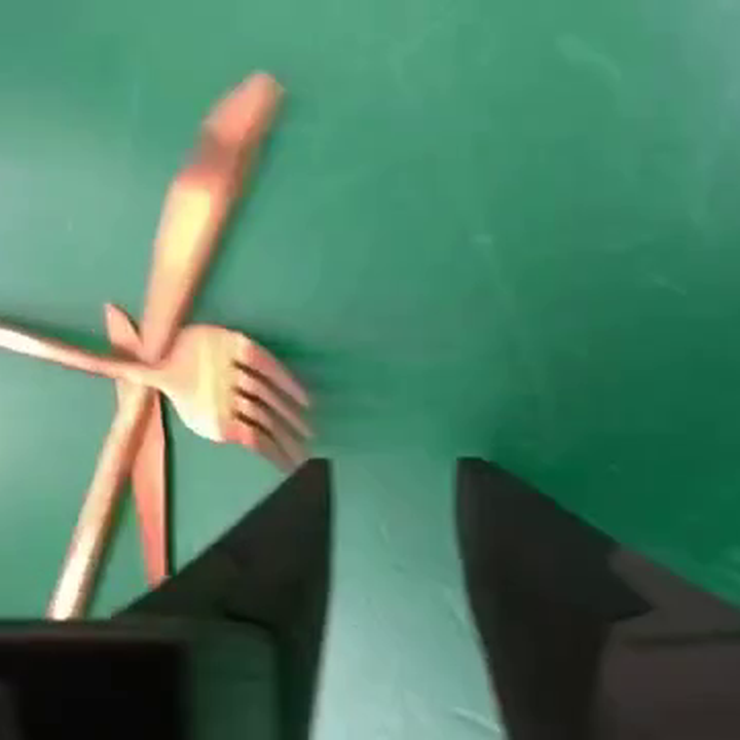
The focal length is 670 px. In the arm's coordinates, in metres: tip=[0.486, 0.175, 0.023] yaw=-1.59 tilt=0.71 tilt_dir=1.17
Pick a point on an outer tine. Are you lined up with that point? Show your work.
Outer tine: pixel (253, 356)
Going straight down, the gripper lands at: (436, 471)
Offset right in the picture ≈ -0.038 m
Offset up in the picture ≈ 0.018 m
Picture right, in the arm's axes = (cos(yaw), sin(yaw)) = (cos(-1.59), sin(-1.59)) = (-0.019, -1.000)
Picture up, in the arm's axes = (-sin(yaw), cos(yaw)) = (1.000, -0.019)
Move = offset right × picture right + offset up × picture up = -0.038 × (-0.019, -1.000) + 0.018 × (1.000, -0.019) = (0.019, 0.038) m
New position = tip + move = (0.486, 0.175) + (0.019, 0.038) = (0.505, 0.213) m
Distance to move = √(0.019² + 0.038²) = 0.042 m
Lined up (within 0.02 m)? 0.042 ≥ 0.02, so no
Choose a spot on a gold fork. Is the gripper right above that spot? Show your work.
Gold fork: pixel (239, 399)
Going straight down, the gripper lands at: (436, 471)
Offset right in the picture ≈ -0.042 m
Offset up in the picture ≈ 0.010 m
Picture right, in the arm's axes = (cos(yaw), sin(yaw)) = (cos(-1.59), sin(-1.59)) = (-0.019, -1.000)
Picture up, in the arm's axes = (-sin(yaw), cos(yaw)) = (1.000, -0.019)
Move = offset right × picture right + offset up × picture up = -0.042 × (-0.019, -1.000) + 0.010 × (1.000, -0.019) = (0.011, 0.042) m
New position = tip + move = (0.486, 0.175) + (0.011, 0.042) = (0.497, 0.217) m
Distance to move = √(0.011² + 0.042²) = 0.043 m
Lined up (within 0.02 m)? 0.043 ≥ 0.02, so no
